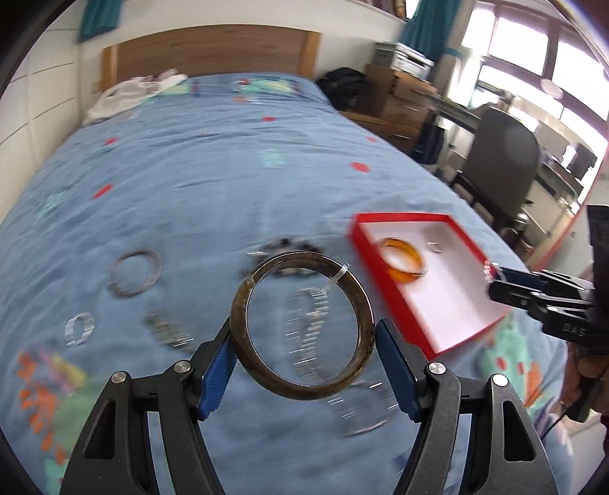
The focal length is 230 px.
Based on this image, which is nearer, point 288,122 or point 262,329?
point 262,329

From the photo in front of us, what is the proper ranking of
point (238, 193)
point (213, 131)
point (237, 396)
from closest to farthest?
point (237, 396), point (238, 193), point (213, 131)

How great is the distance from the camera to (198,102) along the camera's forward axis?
0.77 meters

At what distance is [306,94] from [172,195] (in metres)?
1.12

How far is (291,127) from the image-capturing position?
0.62 meters

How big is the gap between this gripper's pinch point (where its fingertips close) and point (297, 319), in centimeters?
9.6

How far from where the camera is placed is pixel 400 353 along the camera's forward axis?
84 millimetres

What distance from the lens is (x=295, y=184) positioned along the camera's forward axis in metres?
0.39

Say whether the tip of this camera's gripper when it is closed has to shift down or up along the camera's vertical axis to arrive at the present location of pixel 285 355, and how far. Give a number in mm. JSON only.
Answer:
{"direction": "down", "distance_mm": 52}

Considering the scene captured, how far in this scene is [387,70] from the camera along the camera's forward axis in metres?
1.23

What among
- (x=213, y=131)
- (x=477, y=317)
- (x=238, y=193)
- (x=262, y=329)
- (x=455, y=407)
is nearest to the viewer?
(x=455, y=407)

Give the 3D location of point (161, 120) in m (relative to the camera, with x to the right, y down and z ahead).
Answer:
(-0.512, -0.480, 0.586)

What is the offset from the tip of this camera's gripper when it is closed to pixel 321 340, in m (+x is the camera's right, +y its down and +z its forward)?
(0.012, 0.042, 0.083)

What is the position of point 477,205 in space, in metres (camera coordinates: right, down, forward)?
(1.171, -0.373, 1.294)

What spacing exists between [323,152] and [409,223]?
11.62 inches

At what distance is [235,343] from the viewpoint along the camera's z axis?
0.09 m

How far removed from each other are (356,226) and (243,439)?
275mm

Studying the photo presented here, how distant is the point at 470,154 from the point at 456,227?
948mm

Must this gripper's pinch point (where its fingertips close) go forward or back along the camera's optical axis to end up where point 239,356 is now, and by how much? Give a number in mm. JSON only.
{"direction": "back", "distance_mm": 40}

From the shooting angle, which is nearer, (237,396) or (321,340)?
(237,396)

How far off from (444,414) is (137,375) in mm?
231

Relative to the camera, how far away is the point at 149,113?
659mm

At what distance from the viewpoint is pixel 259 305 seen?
22.6 cm

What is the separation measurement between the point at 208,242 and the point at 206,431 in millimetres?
208

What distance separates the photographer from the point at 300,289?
0.24m

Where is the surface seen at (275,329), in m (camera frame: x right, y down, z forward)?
(-0.032, 0.066, 0.214)

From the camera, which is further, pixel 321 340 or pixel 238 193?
pixel 238 193
